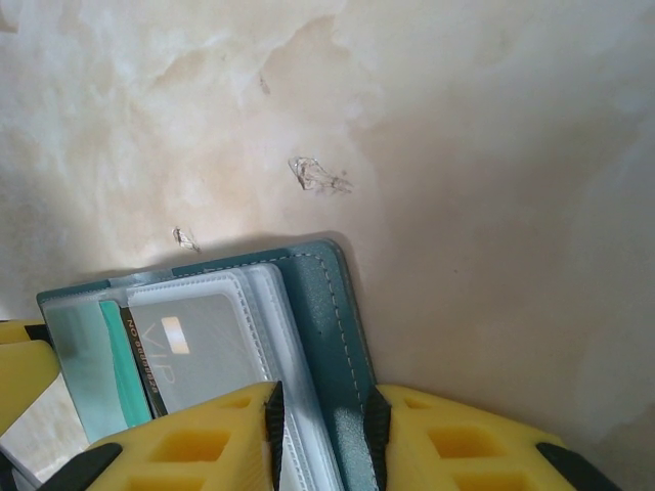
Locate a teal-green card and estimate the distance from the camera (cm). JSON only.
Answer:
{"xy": [121, 384], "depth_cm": 13.9}

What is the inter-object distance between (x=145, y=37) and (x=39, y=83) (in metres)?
0.067

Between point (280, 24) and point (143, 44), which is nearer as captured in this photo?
point (280, 24)

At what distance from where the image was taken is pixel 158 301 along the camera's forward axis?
11.4 cm

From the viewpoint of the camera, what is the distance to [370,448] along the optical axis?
0.297 feet

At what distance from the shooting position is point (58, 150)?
0.490 feet

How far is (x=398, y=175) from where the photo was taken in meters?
0.077

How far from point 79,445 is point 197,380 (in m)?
0.161

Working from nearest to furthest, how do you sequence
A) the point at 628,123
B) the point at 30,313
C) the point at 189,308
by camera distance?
the point at 628,123, the point at 189,308, the point at 30,313

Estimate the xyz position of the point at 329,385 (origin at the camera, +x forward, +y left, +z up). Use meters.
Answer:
(0.095, 0.000, -0.032)

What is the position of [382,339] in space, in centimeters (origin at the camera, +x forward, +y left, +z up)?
(8.9, -1.2, -2.0)

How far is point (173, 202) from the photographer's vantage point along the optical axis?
0.387 feet

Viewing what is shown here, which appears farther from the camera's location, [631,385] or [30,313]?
[30,313]

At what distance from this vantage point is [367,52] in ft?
0.245

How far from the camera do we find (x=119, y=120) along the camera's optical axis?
123 mm

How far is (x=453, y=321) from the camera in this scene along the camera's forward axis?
79 millimetres

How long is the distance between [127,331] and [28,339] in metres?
0.084

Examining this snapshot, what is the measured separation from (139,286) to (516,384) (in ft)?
0.337
